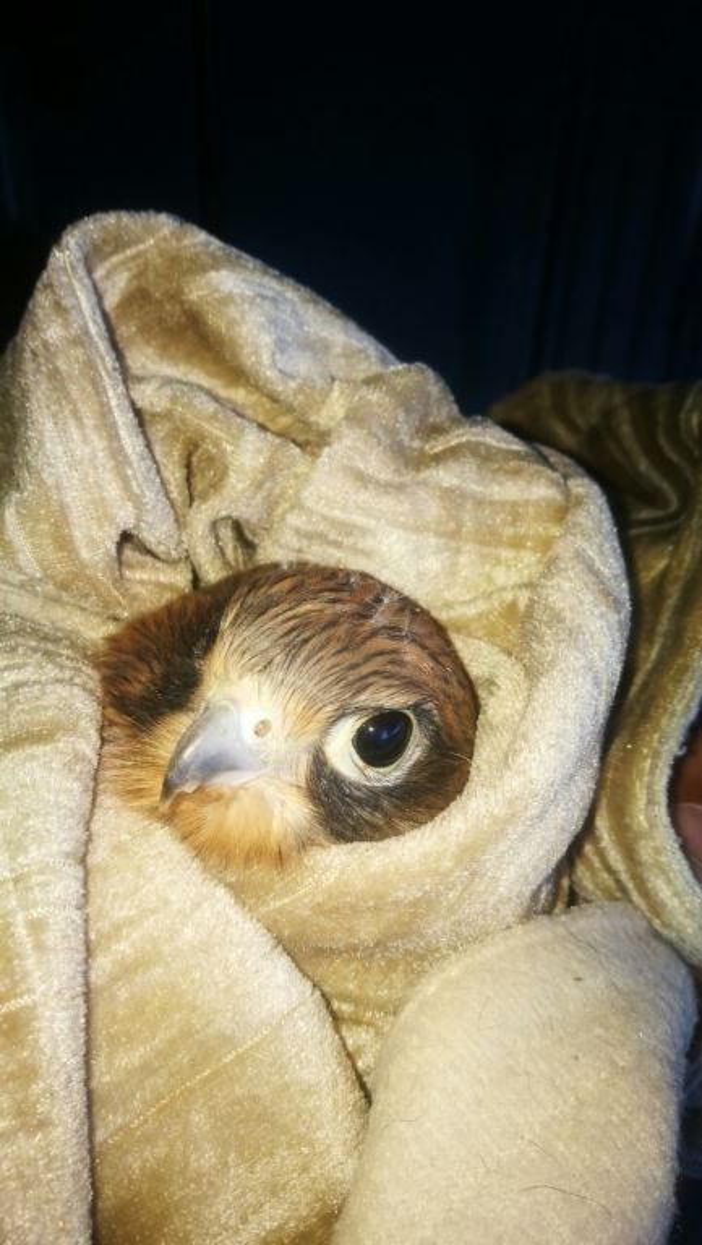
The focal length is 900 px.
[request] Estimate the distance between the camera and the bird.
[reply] 13.9 cm
